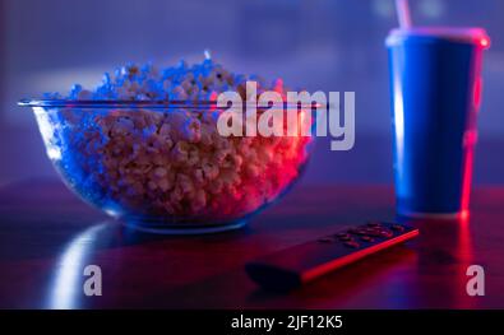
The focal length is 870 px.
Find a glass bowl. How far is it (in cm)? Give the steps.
Pixel: (170, 161)
Edges: (45, 145), (300, 173)
Size in pixels = √((300 - 45)² + (173 - 145)²) = 257 px
True size ≈ 20.5 cm
Depth = focal length × true size / size in pixels = 870 × 20.5 / 257 = 69.4 cm
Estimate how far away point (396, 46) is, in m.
0.80
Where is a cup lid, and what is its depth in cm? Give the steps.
Pixel: (442, 33)
Edges: (389, 33), (488, 36)
Size in pixels = √((488 - 389)² + (36 - 33)²) = 99 px
True size ≈ 8.9 cm
Depth = focal length × true size / size in pixels = 870 × 8.9 / 99 = 78.2 cm
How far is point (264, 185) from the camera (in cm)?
71.7
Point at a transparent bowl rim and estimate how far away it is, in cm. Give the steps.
Pixel: (151, 105)
Edges: (18, 102), (327, 107)
Size in pixels = √((327 - 18)² + (107 - 102)²) = 309 px
True size ≈ 24.0 cm
Depth = focal length × true size / size in pixels = 870 × 24.0 / 309 = 67.6 cm
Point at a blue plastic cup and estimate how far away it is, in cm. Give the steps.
Pixel: (434, 116)
Edges: (430, 215), (438, 28)
Size in pixels = √((438 - 430)² + (215 - 28)²) = 187 px
True size ≈ 17.2 cm
Depth = focal length × true size / size in pixels = 870 × 17.2 / 187 = 80.0 cm
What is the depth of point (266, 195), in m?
0.72
